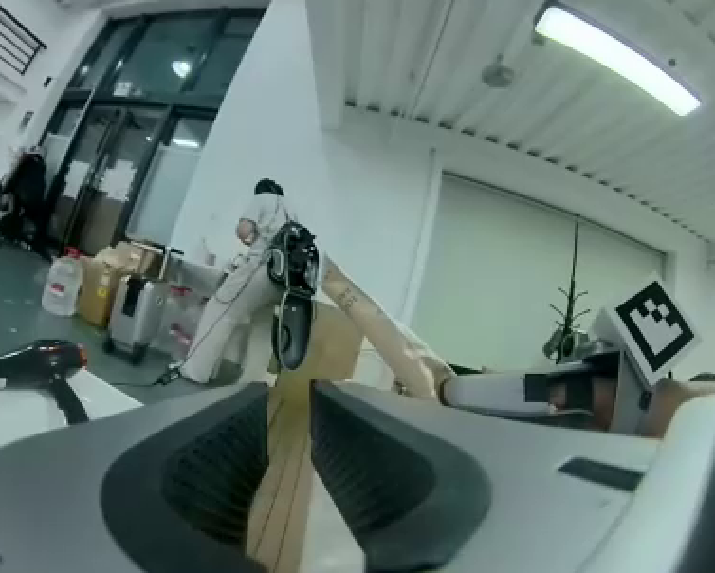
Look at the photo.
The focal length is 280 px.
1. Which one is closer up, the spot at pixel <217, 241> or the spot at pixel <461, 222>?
spot at pixel <217, 241>
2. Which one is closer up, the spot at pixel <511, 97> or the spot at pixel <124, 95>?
spot at pixel <511, 97>
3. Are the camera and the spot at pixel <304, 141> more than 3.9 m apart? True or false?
False
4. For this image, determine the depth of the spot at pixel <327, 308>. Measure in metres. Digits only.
2.48
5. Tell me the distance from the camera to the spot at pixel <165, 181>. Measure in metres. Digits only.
2.78
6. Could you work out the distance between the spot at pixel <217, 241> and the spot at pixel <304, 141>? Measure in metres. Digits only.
1.33
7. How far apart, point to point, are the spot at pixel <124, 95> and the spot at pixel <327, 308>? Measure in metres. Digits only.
4.08
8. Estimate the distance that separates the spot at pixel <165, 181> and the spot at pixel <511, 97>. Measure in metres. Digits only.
3.70
